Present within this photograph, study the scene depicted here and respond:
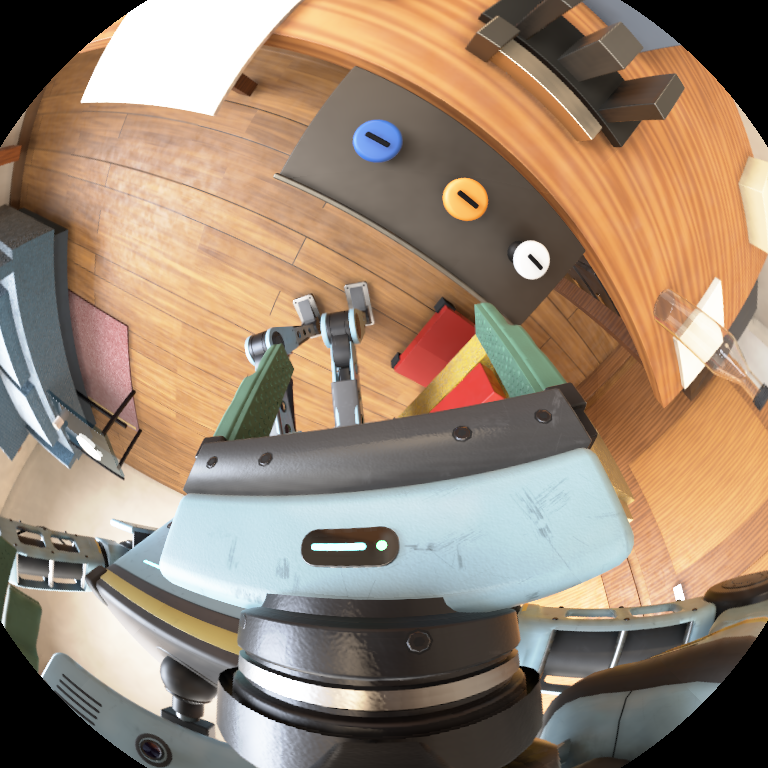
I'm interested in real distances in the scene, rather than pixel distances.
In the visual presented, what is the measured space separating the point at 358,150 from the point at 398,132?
3.6 centimetres

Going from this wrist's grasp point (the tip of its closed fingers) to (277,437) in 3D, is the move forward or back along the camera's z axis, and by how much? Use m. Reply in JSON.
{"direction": "back", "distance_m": 0.079}

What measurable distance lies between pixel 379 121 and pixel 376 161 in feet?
0.121

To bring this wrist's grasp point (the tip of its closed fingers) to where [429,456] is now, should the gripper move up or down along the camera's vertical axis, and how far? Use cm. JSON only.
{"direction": "down", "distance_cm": 4.2}

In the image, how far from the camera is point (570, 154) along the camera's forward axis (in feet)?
0.586

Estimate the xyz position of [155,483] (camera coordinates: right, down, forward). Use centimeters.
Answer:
(-263.3, 114.7, 220.3)

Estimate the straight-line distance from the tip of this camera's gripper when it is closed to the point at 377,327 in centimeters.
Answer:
104.2

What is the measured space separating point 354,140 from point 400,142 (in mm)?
37

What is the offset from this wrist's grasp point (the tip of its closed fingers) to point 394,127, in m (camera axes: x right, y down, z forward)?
(0.012, -0.176, -0.004)

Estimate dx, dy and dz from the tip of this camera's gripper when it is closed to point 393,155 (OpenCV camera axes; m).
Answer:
(0.011, -0.156, 0.013)

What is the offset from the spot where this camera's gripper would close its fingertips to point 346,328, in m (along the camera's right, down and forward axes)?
(-0.087, -0.108, 0.495)

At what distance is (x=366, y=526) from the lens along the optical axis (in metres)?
0.046

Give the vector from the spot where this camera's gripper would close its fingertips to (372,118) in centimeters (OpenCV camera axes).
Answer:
(-0.7, -21.4, 1.2)

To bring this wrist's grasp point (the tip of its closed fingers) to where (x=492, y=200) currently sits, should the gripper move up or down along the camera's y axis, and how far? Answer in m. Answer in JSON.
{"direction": "up", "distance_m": 0.156}

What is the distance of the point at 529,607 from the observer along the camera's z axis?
16.2 centimetres

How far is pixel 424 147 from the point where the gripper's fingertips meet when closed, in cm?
19.8

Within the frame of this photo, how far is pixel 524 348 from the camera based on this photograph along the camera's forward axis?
9.8cm

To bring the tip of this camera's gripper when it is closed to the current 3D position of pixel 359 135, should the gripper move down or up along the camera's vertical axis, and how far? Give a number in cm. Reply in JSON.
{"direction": "up", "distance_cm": 17.0}

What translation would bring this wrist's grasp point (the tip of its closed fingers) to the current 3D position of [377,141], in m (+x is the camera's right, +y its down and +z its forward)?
(-0.002, -0.163, 0.002)

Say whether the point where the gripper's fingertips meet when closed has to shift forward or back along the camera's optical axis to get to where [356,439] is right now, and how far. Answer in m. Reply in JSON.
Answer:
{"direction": "back", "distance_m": 0.085}
